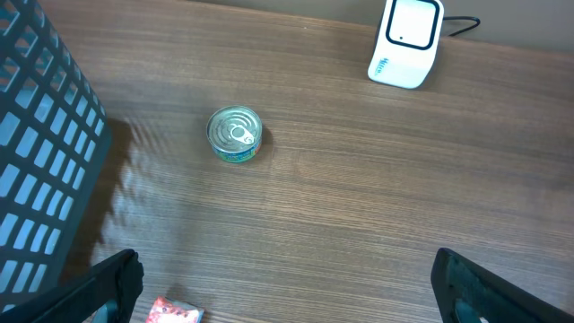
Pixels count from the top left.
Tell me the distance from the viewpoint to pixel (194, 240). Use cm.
~36.4 centimetres

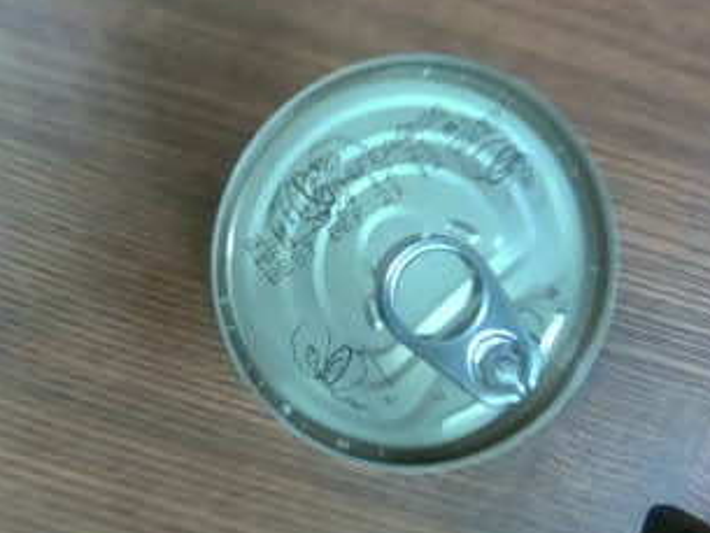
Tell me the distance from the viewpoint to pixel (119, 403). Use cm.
~16.3 centimetres

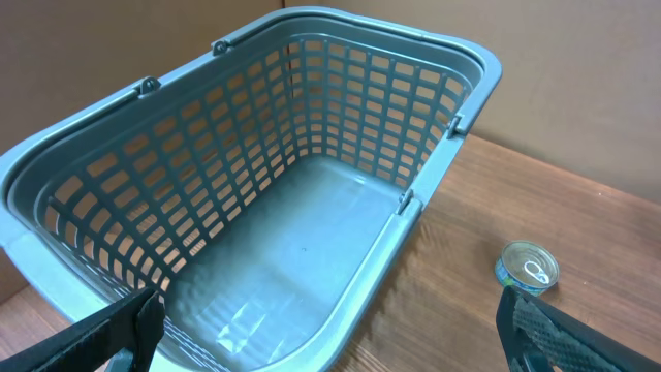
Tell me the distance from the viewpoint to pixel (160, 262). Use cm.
~41.5 centimetres

